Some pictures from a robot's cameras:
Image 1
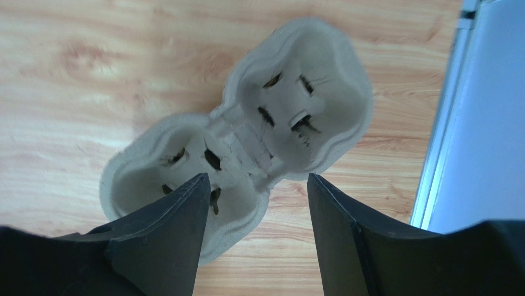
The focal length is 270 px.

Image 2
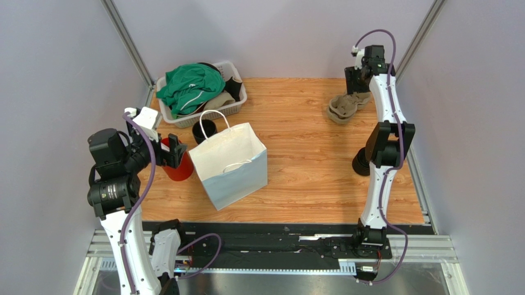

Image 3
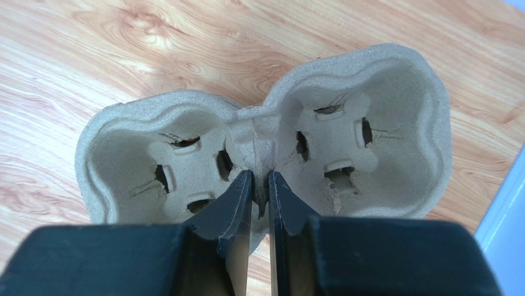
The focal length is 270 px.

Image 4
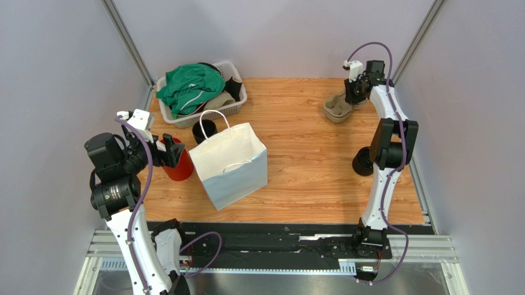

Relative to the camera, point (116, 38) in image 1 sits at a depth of 24.2 cm.
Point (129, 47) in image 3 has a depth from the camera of 22.6 cm.
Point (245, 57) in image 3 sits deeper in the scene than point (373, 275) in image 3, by 20.0 cm.
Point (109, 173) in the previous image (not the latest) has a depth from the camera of 15.9 cm.
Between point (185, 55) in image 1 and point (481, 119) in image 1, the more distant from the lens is point (481, 119) in image 1.
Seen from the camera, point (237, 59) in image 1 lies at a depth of 25.6 cm.
